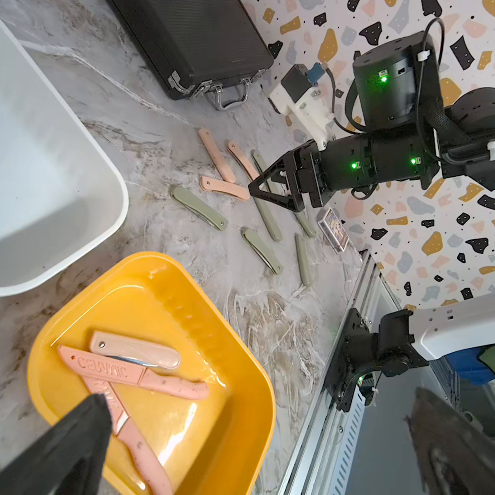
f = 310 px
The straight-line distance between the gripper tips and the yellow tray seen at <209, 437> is 30.8 cm.
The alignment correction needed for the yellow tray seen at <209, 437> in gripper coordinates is 5.8 cm to the left and 26.2 cm down.
